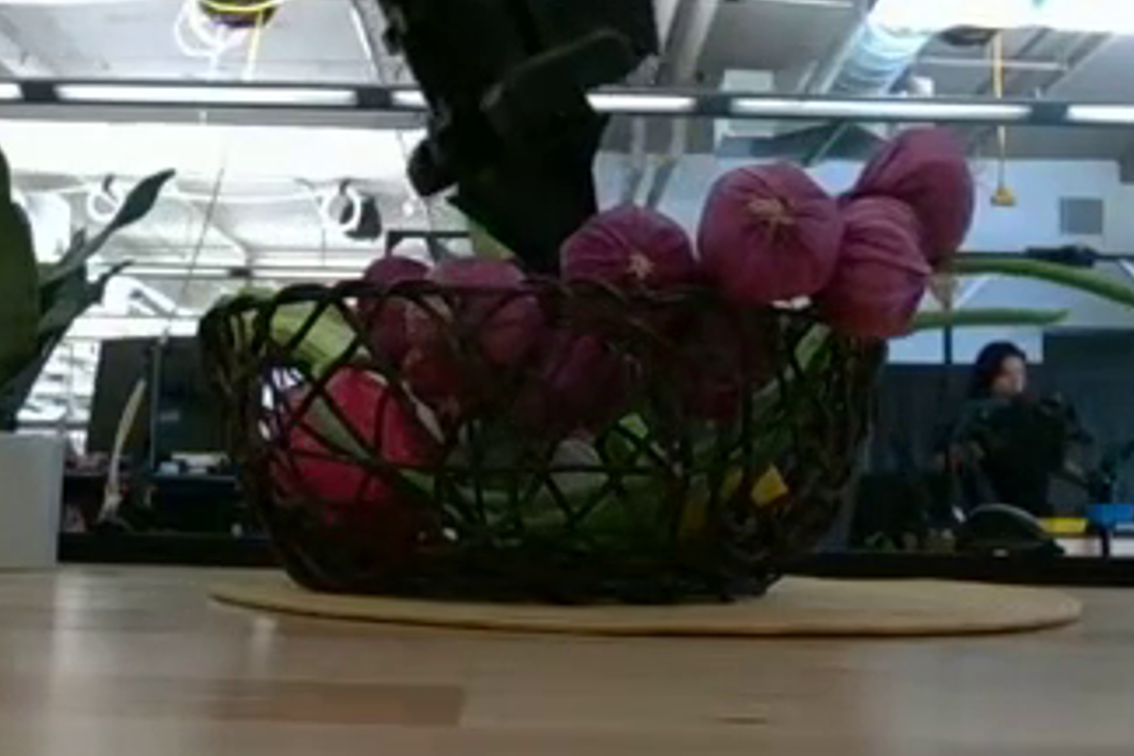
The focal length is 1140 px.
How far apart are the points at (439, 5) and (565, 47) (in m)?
0.083
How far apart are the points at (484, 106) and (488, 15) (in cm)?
7.1
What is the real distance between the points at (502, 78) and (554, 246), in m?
0.094
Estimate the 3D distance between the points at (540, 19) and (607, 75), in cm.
7.5
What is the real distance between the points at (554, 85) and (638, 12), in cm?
10.6
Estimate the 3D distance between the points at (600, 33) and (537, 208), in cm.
8.5
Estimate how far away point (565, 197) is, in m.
0.493
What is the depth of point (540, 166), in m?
0.489
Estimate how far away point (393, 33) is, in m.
0.500
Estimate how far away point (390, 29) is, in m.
0.502
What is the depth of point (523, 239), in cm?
53.4
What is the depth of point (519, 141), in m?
0.465
